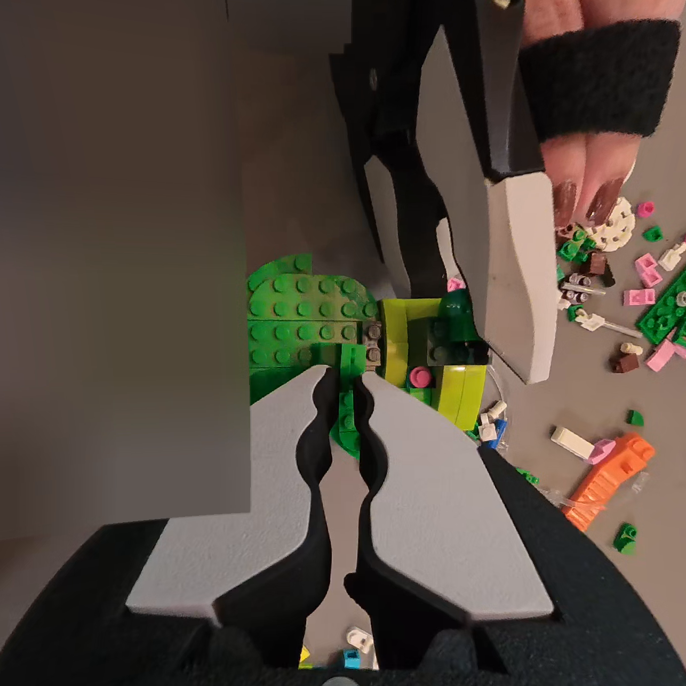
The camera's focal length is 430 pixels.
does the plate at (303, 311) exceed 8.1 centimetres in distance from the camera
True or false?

true

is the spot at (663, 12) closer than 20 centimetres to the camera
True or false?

true

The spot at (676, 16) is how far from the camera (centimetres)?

11.5

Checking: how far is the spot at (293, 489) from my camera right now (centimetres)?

7.9

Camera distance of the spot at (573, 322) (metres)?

0.230

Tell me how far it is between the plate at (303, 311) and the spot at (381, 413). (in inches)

2.4

